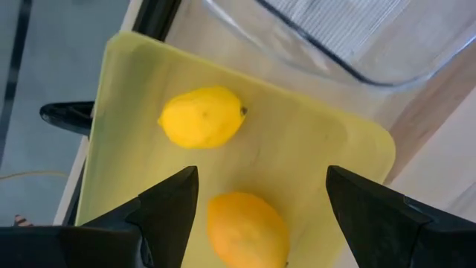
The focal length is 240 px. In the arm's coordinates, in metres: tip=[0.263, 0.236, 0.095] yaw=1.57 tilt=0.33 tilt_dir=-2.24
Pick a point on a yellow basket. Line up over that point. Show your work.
Yellow basket: at (298, 136)
Going straight down, the gripper lands at: (283, 142)
Gap right in the image ≈ 0.012 m
Gap up in the image ≈ 0.006 m
Image right, in the arm's axes = (cos(yaw), sin(yaw)) = (cos(1.57), sin(1.57)) = (0.001, 1.000)
Image up, in the arm's axes = (-sin(yaw), cos(yaw)) = (-1.000, 0.001)
Move = gap right × image right + gap up × image up = 0.012 × (0.001, 1.000) + 0.006 × (-1.000, 0.001) = (-0.006, 0.012) m
New position = tip + move = (0.263, 0.236) + (-0.006, 0.012) = (0.257, 0.248) m
Distance to move = √((-0.006)² + 0.012²) = 0.013 m
Already lined up (within 0.02 m)? 0.013 < 0.02, so yes
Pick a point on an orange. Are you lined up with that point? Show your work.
Orange: at (247, 228)
Going straight down, the gripper lands at: (283, 142)
Gap right in the image ≈ -0.022 m
Gap up in the image ≈ -0.057 m
Image right, in the arm's axes = (cos(yaw), sin(yaw)) = (cos(1.57), sin(1.57)) = (0.001, 1.000)
Image up, in the arm's axes = (-sin(yaw), cos(yaw)) = (-1.000, 0.001)
Move = gap right × image right + gap up × image up = -0.022 × (0.001, 1.000) + (-0.057) × (-1.000, 0.001) = (0.057, -0.022) m
New position = tip + move = (0.263, 0.236) + (0.057, -0.022) = (0.320, 0.214) m
Distance to move = √(0.057² + (-0.022)²) = 0.061 m
Lined up (within 0.02 m)? 0.061 ≥ 0.02, so no
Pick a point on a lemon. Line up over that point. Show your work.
Lemon: at (202, 116)
Going straight down, the gripper lands at: (283, 142)
Gap right in the image ≈ -0.053 m
Gap up in the image ≈ 0.025 m
Image right, in the arm's axes = (cos(yaw), sin(yaw)) = (cos(1.57), sin(1.57)) = (0.001, 1.000)
Image up, in the arm's axes = (-sin(yaw), cos(yaw)) = (-1.000, 0.001)
Move = gap right × image right + gap up × image up = -0.053 × (0.001, 1.000) + 0.025 × (-1.000, 0.001) = (-0.025, -0.053) m
New position = tip + move = (0.263, 0.236) + (-0.025, -0.053) = (0.238, 0.183) m
Distance to move = √((-0.025)² + (-0.053)²) = 0.059 m
Already lined up (within 0.02 m)? 0.059 ≥ 0.02, so no
